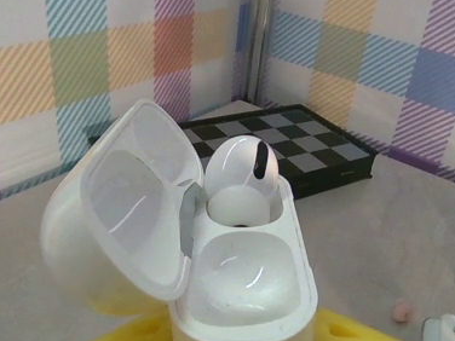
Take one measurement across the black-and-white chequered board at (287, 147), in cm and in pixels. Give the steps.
Physical size ~ 25.7 cm
Endpoints: (203, 119), (370, 176)
Size in the image = sqrt((370 - 203)**2 + (176 - 119)**2) = 176 px
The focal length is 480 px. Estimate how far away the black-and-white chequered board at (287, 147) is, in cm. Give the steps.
Depth = focal length * physical size / size in the image = 480 * 25.7 / 176 = 70.1 cm
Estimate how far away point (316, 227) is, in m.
0.573
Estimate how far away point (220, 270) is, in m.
0.072
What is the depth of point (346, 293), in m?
0.479
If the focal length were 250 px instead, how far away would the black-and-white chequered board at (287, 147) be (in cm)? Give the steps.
Depth = focal length * physical size / size in the image = 250 * 25.7 / 176 = 36.5 cm
